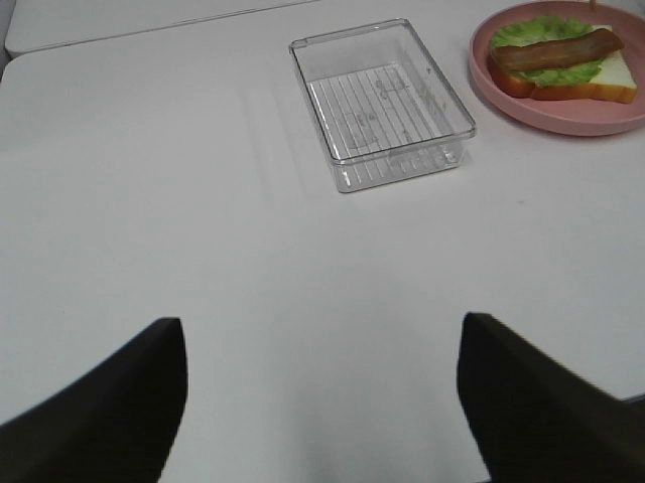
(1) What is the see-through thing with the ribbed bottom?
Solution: It is an empty clear plastic tray.
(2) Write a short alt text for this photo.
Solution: Clear tray and plated sandwich on a white table
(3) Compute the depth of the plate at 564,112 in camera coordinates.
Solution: 50.6 cm
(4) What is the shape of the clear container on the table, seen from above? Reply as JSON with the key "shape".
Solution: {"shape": "rectangle"}
